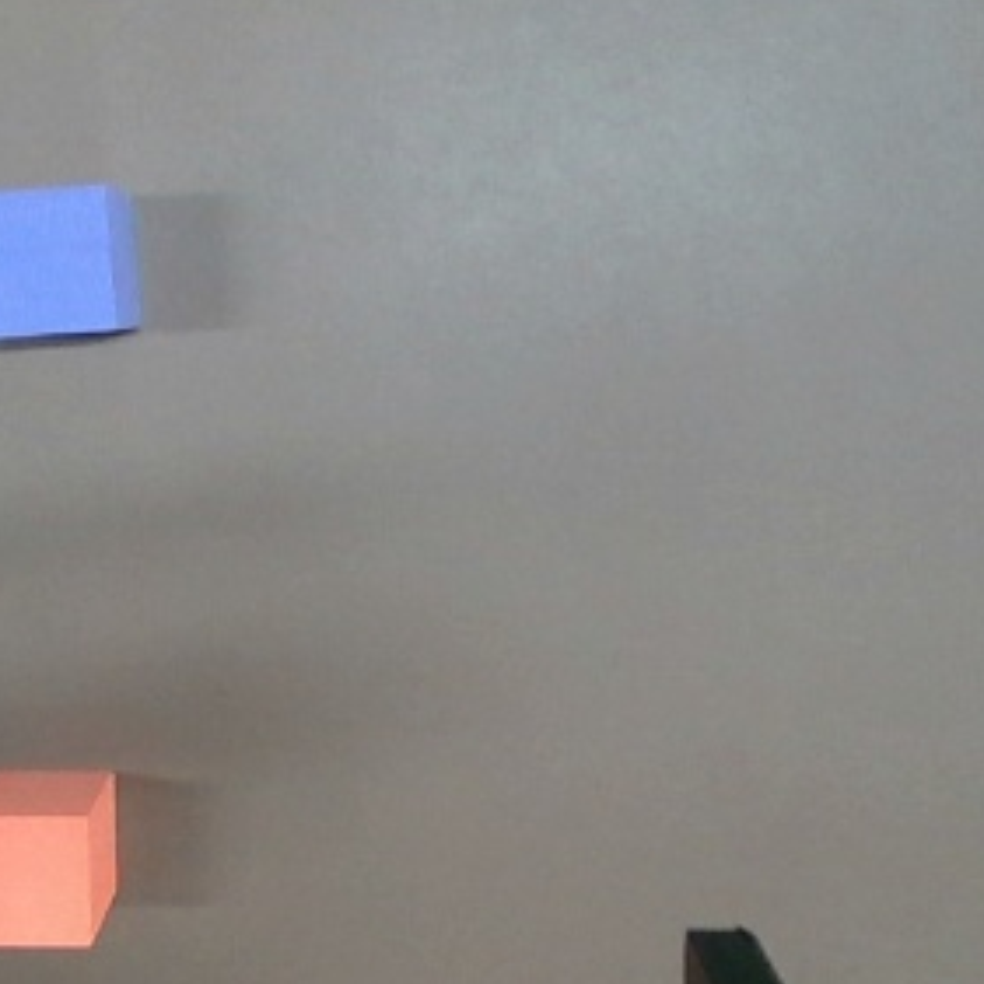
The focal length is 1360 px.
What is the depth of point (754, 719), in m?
0.64
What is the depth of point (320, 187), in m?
0.61
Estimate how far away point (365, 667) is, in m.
0.64
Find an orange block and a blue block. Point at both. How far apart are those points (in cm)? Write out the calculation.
Orange block: pixel (29, 835), depth ~ 59.2 cm
Blue block: pixel (43, 250), depth ~ 55.2 cm
Gap in the image plane ~ 25.0 cm
Depth gap = 59.2 - 55.2 = 4.0 cm
Distance = sqrt(gap in the image plane**2 + depth gap**2) = sqrt(25.0**2 + 4.0**2) = 25.3 cm
